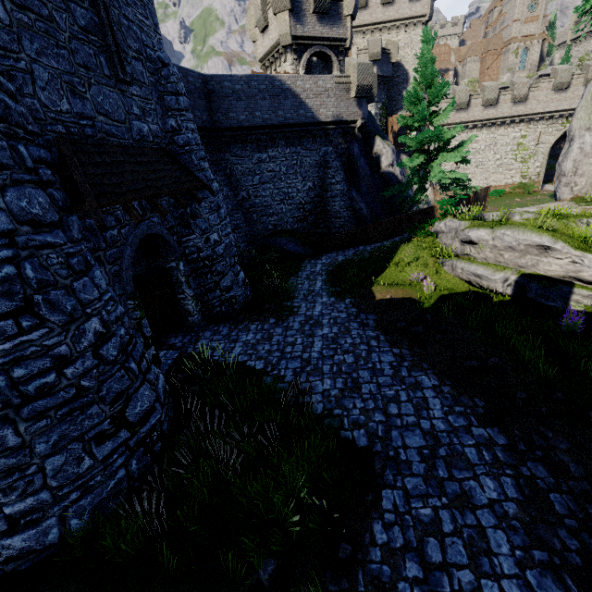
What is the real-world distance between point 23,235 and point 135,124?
238 inches

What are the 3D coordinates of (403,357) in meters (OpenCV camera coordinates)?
(3.16, 1.81, 8.69)

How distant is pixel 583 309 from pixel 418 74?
15262 millimetres

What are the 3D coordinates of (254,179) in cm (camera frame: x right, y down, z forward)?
(-270, -761, 1941)

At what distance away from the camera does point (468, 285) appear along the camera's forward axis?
12.2 m

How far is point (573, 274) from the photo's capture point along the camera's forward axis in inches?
369

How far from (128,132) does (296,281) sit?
371 inches

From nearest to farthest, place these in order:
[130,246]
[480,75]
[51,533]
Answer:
1. [51,533]
2. [130,246]
3. [480,75]

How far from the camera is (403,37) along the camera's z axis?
36000 millimetres

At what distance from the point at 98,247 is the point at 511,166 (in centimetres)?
4427

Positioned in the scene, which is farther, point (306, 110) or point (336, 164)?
point (336, 164)

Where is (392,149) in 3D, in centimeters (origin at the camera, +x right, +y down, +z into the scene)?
(747, -1132, 2286)

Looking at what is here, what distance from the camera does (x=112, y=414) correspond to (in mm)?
5617

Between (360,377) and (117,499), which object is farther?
(360,377)

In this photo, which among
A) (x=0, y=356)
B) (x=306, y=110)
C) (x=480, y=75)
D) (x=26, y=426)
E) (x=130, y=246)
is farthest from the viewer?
(x=480, y=75)

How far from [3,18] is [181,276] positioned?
279 inches

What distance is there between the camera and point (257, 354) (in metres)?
9.77

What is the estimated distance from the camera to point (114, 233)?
7.55m

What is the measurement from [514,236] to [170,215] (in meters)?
12.0

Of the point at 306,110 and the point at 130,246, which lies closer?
the point at 130,246

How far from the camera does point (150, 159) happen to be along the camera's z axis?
861 cm

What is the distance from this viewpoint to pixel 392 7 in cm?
3469

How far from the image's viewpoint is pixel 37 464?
4770 mm
